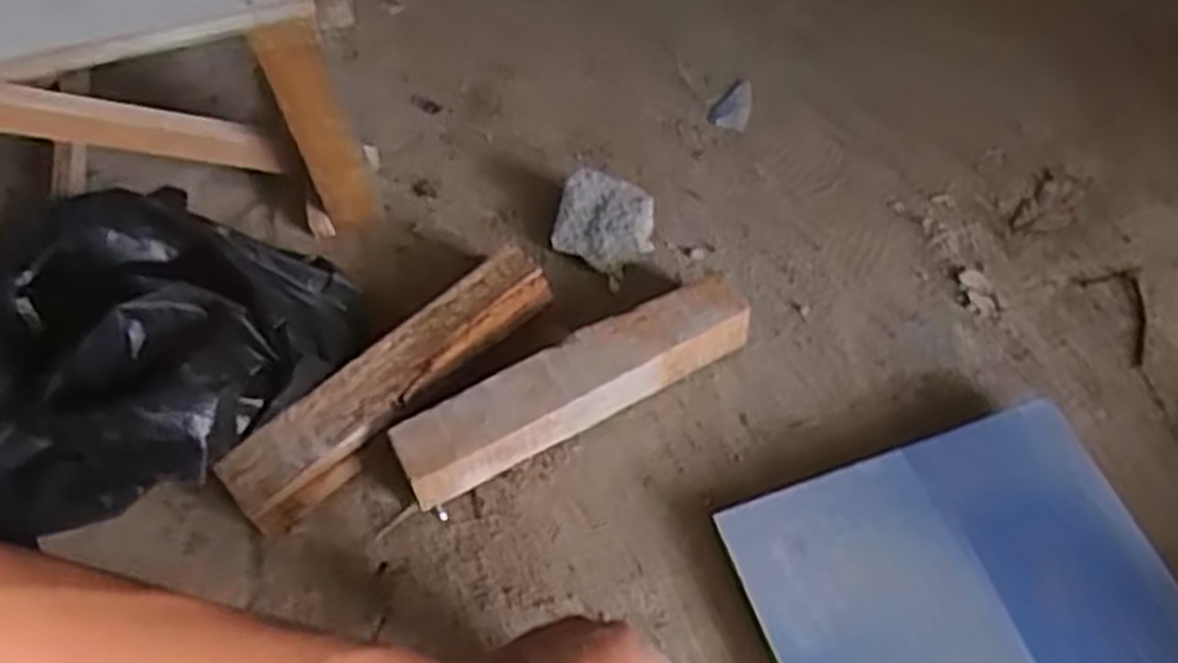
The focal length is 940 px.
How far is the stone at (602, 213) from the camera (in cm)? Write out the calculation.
Endpoints: (557, 209), (653, 247)
Actual size ≈ 7.6 cm
Size in pixels = √((653 - 557)² + (247 - 209)²) = 103 px
Distance = focal length × actual size / size in pixels = 940 × 7.6 / 103 = 69.4 cm
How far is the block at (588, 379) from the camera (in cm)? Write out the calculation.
Endpoints: (403, 472), (742, 295)
Actual size ≈ 25.1 cm
Size in pixels = √((742 - 403)² + (472 - 295)²) = 382 px
Distance = focal length × actual size / size in pixels = 940 × 25.1 / 382 = 61.8 cm
